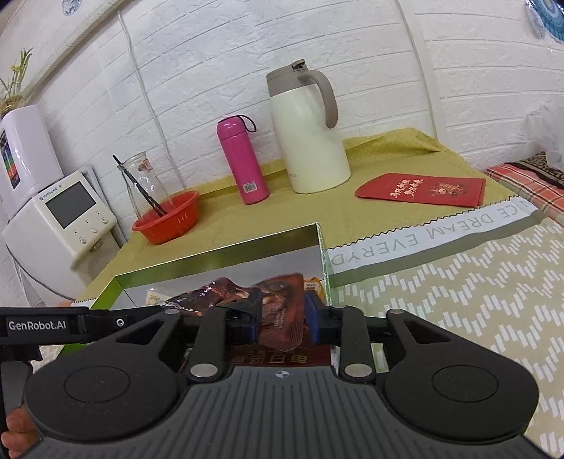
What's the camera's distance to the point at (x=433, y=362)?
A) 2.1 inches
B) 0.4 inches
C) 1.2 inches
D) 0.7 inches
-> A
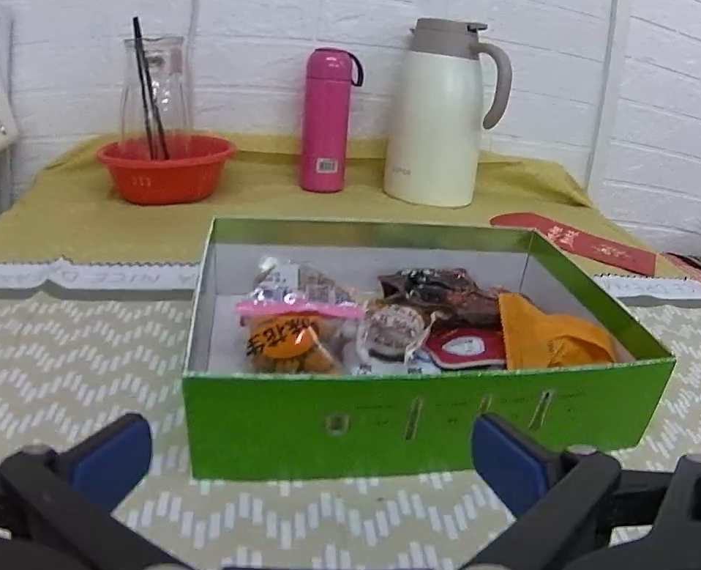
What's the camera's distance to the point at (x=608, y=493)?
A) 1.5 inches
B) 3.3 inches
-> B
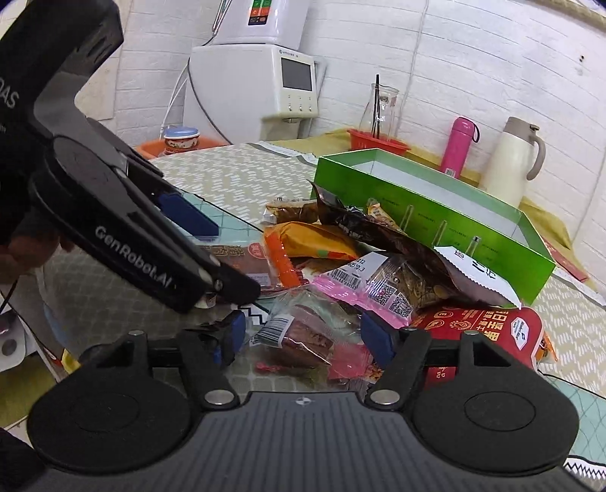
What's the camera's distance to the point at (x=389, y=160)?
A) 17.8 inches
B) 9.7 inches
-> A
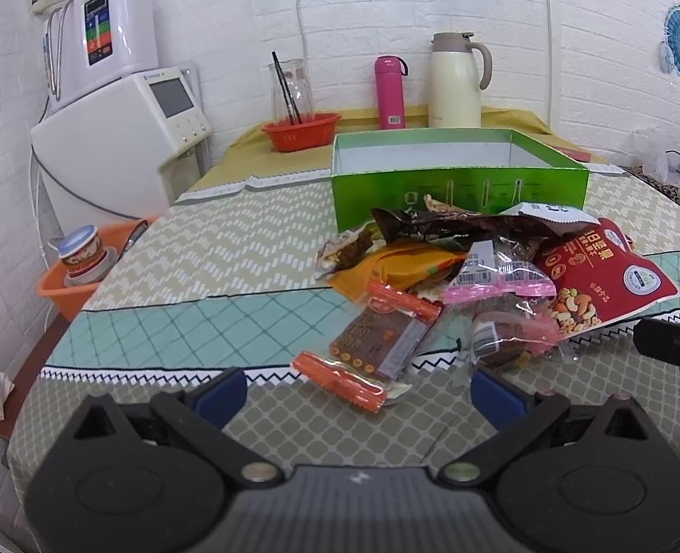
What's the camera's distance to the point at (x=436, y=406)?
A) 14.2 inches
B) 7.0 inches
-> B
